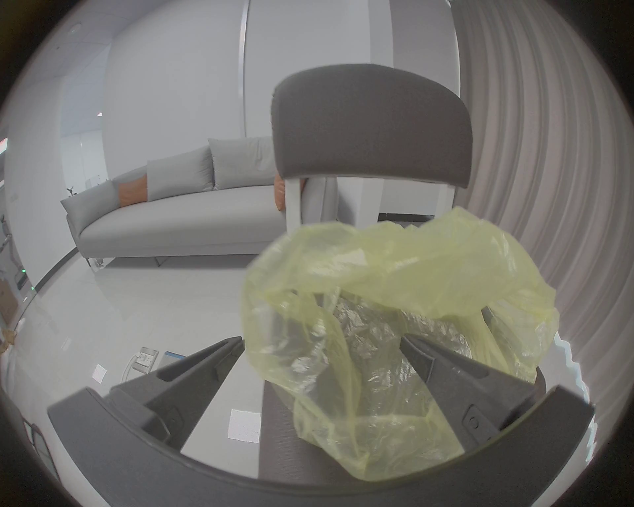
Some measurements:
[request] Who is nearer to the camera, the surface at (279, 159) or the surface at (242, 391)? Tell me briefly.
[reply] The surface at (279, 159) is closer to the camera.
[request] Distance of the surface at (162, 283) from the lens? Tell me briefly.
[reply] Roughly 852 mm.
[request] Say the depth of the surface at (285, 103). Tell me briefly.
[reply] 202 mm or so.
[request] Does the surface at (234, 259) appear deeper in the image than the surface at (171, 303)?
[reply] yes
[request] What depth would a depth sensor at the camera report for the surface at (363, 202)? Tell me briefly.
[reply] It's 863 mm away.
